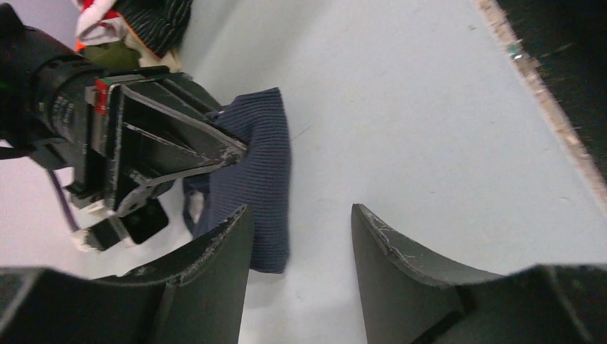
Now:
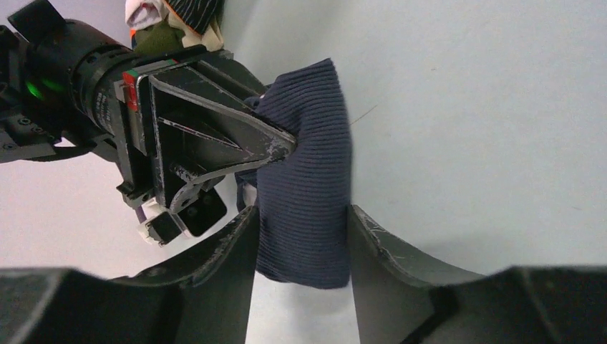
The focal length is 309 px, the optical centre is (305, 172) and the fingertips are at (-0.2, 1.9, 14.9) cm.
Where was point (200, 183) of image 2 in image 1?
[153, 185]
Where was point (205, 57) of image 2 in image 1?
[169, 76]
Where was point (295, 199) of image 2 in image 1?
[243, 197]
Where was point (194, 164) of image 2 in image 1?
[148, 168]
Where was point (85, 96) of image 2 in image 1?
[42, 98]
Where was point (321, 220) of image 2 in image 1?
[264, 216]
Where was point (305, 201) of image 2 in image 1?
[253, 199]
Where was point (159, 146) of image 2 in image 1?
[118, 148]
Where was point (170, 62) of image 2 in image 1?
[139, 77]
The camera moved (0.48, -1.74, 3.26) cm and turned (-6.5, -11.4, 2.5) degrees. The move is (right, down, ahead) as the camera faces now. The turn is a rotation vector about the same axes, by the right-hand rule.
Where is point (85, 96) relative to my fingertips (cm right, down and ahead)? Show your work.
In image 1: (42, 98)
Lens distortion: small
With the camera's turn undone = (42, 98) rotated by (6.5, 11.4, -2.5) degrees = (125, 82)
Disparity in x = 125 - 85 = 40 px
Pixels from centre = 125 - 305 = -180 px
Depth = (focal length × move right - pixels from centre × move ahead) / disparity = (309 × 0.48 - (-180) × 3.26) / 40 = (148.32 - (-586.8)) / 40 = 735.12 / 40 = 18.4 cm
Right of the camera ≈ -13.3 cm
Down from the camera ≈ -4.6 cm
From the fingertips = (right, down, depth) - fingertips = (-13.3, -4.6, 18.4) - (-0.2, 1.9, 14.9) = (-13.1, -6.5, 3.5) cm
Between the fingers? no
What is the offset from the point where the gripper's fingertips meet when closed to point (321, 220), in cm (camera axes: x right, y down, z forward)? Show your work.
In image 1: (264, 216)
Lens distortion: small
With the camera's turn undone = (264, 216) rotated by (6.5, 11.4, -2.5) degrees = (327, 181)
Disparity in y = 181 - 220 = -39 px
Pixels from centre = 181 - 172 = 9 px
Depth = (focal length × move down - pixels from centre × move ahead) / disparity = (309 × (-1.74) - 9 × 3.26) / (-39) = (-537.66 - 29.34) / (-39) = -567 / (-39) = 14.5 cm
Right of the camera = (x - centre x) × depth / focal length = (321 - 305) × 14.5 / 309 = 0.8 cm
Down from the camera = (y - centre y) × depth / focal length = (220 - 172) × 14.5 / 309 = 2.3 cm
From the fingertips = (right, down, depth) - fingertips = (0.8, 2.3, 14.5) - (-0.2, 1.9, 14.9) = (1.0, 0.4, -0.4) cm
Between the fingers? yes
